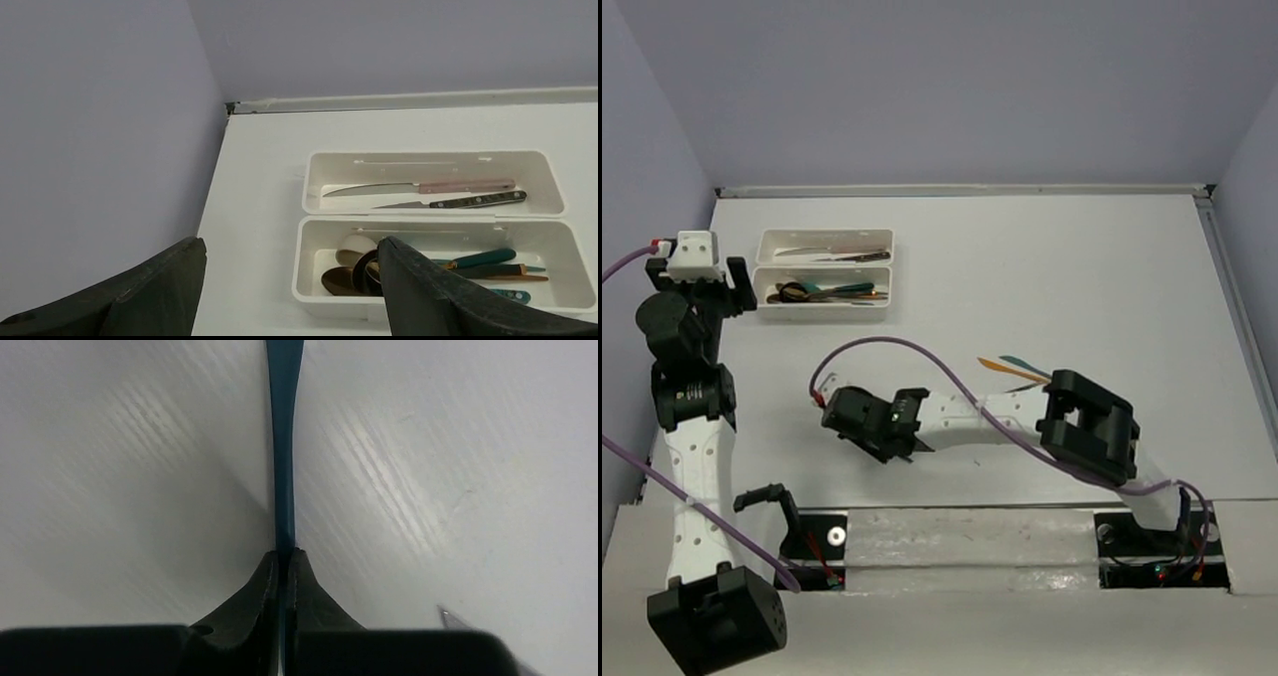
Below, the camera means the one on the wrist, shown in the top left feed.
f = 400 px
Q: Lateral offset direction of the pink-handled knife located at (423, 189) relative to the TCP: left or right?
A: Right
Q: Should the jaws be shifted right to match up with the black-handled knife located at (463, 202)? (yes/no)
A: Yes
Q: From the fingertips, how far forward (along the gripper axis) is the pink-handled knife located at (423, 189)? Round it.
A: Roughly 24 centimeters
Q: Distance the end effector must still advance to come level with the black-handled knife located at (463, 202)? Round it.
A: Roughly 21 centimeters
